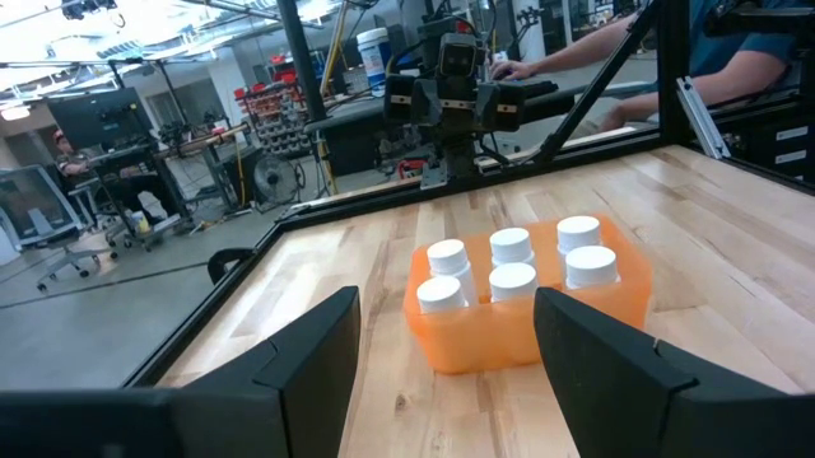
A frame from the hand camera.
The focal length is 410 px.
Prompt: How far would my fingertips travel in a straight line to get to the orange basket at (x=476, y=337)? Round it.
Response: 0.22 m

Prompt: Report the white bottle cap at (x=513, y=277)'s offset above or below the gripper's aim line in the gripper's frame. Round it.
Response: 0.09 m down

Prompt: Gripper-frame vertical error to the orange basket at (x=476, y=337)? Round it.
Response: 0.13 m down

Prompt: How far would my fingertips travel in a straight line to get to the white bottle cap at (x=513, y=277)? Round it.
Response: 0.22 m

